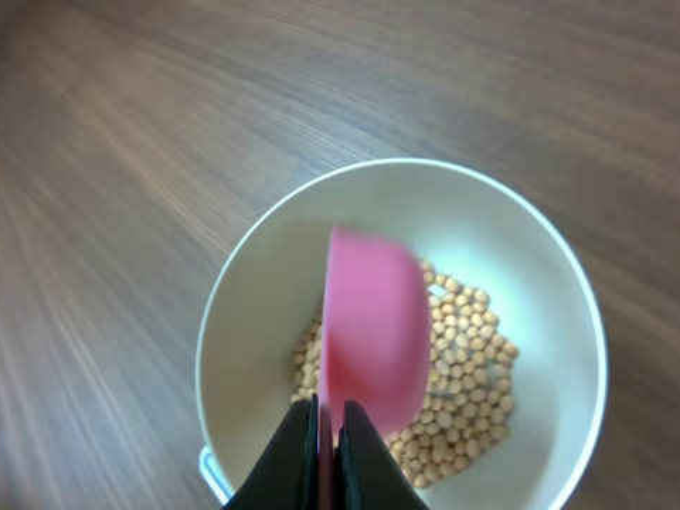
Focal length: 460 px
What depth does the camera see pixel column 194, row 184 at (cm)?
40.1

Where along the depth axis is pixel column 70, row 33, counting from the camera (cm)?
58.7

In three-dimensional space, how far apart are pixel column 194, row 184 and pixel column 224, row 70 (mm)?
124

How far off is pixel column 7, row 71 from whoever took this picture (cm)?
62.0

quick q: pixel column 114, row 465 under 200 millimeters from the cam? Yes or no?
no

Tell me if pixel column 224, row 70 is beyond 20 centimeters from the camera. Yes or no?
yes

